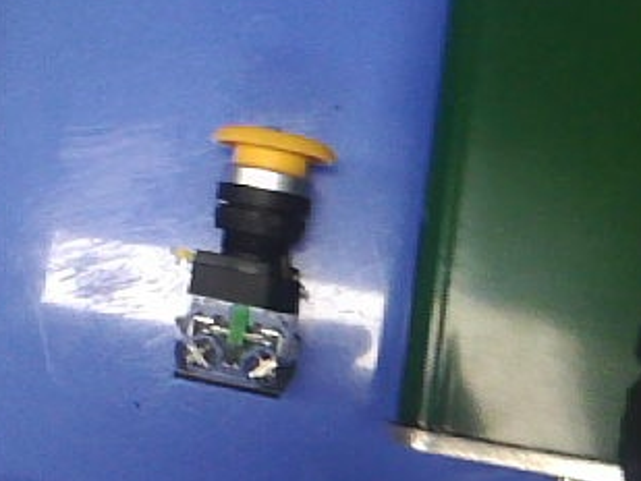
| measured distance the button @ column 245, row 262 to the spot at pixel column 44, row 231 (cm) | 7.5 |
| distance from the spot at pixel column 625, row 363 to the spot at pixel column 581, row 438 (cm) | 2.1 |
| the button @ column 245, row 262 observed depth (cm) | 29.8 |
